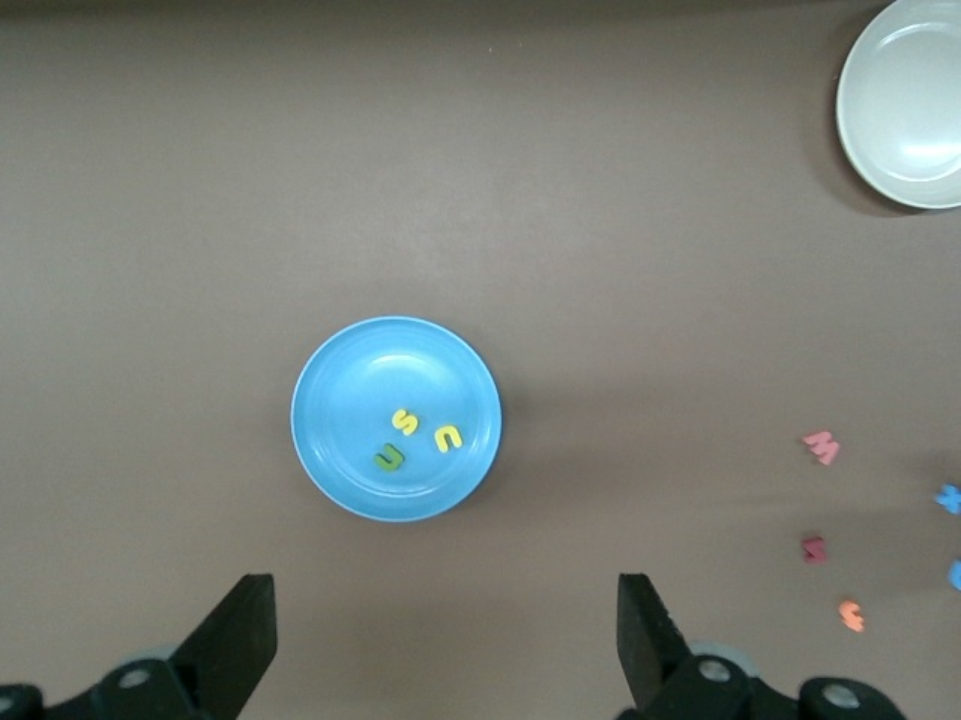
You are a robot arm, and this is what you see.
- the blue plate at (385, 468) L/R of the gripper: left
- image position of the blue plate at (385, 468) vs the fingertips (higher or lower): higher
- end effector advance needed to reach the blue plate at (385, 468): 16in
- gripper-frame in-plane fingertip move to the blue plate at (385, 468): left 3in and down 3in
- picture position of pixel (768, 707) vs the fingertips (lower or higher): lower
